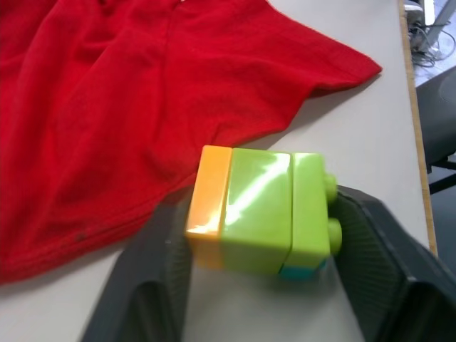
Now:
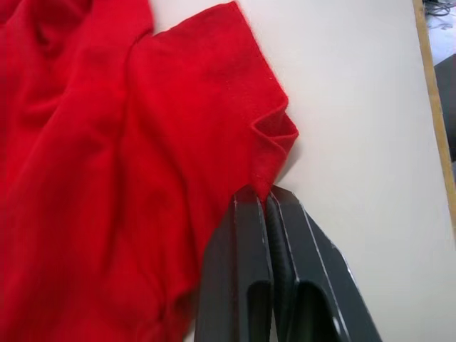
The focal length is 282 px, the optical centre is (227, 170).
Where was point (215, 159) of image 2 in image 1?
[269, 104]
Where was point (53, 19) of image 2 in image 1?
out of view
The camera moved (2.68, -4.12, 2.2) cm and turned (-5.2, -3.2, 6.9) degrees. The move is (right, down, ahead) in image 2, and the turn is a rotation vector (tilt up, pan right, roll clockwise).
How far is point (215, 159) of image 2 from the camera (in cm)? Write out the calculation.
Match in image 1: (269, 104)
Lens distortion: small
With the camera's turn undone = (269, 104) rotated by (5.2, 3.2, -6.9) degrees = (276, 70)
Shift in y = 70 - 159 = -89 px
Pixels from centre = 70 - 170 = -100 px
Depth = (focal length * move down - pixels from centre * move ahead) / shift = (282 * (-4.12) - (-100) * 2.2) / (-89) = (-1161.84 - (-220)) / (-89) = -941.84 / (-89) = 10.6 cm
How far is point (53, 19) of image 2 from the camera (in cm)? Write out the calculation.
Match in image 1: out of view, so can't triangulate
Depth by eye: about 16.2 cm
